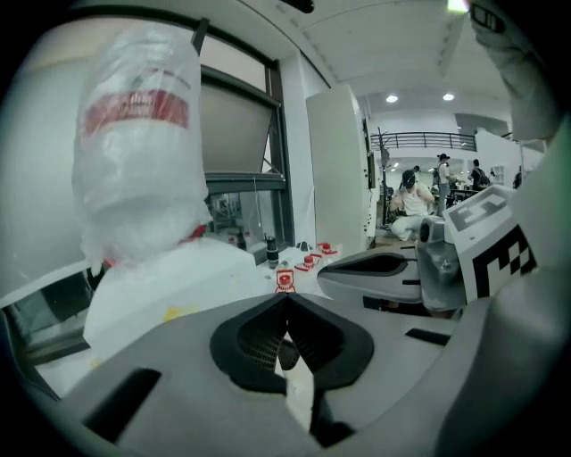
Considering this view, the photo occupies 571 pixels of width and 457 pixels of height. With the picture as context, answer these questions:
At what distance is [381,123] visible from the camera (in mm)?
4314

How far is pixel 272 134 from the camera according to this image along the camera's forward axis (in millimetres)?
1206

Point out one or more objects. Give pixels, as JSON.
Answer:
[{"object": "railed mezzanine", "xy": [427, 140]}]

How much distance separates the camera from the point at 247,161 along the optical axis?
3.597 ft

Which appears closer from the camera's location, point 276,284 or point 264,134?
point 276,284

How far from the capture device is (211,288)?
0.173 m

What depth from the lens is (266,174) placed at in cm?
107.9

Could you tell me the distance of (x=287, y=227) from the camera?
1409 millimetres

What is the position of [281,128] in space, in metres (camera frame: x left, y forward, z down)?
(0.031, 1.161, -0.980)

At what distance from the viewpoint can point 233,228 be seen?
123.9 cm

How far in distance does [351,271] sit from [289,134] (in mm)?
1426

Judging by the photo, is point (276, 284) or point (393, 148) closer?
point (276, 284)

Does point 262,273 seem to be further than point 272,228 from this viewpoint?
No

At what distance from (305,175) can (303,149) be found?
0.800 ft

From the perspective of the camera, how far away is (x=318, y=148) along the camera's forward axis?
3.430 feet

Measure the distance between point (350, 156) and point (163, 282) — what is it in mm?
1194

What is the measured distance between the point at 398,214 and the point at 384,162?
35.47 inches

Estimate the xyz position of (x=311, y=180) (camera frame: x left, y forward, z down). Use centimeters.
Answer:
(-24.4, 116.0, -41.5)
